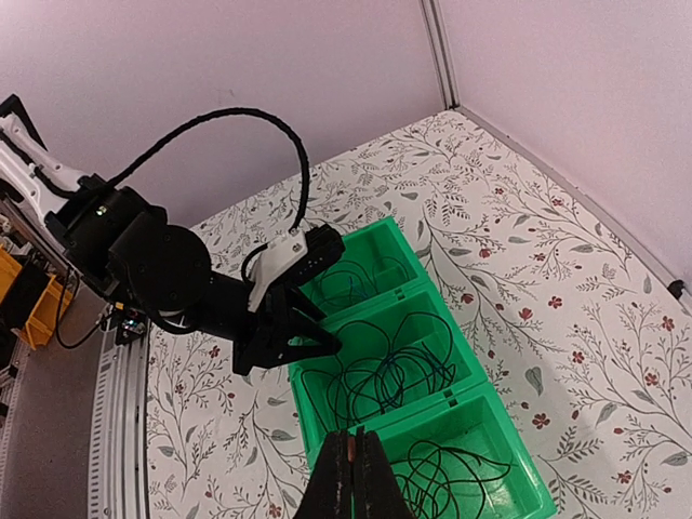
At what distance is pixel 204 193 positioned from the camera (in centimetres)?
78.0

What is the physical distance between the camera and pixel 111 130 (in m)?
0.618

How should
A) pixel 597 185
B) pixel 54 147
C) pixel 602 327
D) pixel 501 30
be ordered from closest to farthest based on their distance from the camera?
pixel 602 327
pixel 597 185
pixel 501 30
pixel 54 147

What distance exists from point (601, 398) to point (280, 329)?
32.4 cm

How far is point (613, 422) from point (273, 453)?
363 mm

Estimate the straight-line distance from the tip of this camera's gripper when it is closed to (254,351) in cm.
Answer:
22.5

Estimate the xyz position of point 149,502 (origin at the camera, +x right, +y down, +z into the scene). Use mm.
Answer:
(-255, 316, 355)

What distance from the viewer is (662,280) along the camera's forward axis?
35.0 centimetres

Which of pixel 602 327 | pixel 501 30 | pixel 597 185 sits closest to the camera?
pixel 602 327

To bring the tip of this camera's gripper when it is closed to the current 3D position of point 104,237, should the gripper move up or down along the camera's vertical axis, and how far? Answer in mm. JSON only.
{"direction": "up", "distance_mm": 69}

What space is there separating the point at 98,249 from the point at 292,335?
7.30 inches

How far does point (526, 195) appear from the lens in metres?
0.507

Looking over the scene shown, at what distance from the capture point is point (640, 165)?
1.140 ft

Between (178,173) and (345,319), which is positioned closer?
(345,319)

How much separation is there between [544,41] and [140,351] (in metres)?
0.792

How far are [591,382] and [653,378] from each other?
0.074 meters

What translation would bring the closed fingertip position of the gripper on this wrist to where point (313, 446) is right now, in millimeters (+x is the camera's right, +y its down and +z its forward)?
(-33, 121, 213)

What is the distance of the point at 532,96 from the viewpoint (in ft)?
1.658

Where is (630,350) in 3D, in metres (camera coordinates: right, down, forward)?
(0.305, 0.101, 0.307)

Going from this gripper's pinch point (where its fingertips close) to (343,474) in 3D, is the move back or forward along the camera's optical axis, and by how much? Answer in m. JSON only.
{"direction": "back", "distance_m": 0.019}

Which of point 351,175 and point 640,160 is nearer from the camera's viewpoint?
point 640,160

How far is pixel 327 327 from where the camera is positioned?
367mm

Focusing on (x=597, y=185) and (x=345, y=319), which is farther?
(x=597, y=185)

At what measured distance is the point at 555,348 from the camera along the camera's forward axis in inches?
13.65

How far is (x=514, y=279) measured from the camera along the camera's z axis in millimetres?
421

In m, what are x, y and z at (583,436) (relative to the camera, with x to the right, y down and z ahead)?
(0.227, 0.173, 0.276)

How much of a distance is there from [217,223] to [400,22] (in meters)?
0.562
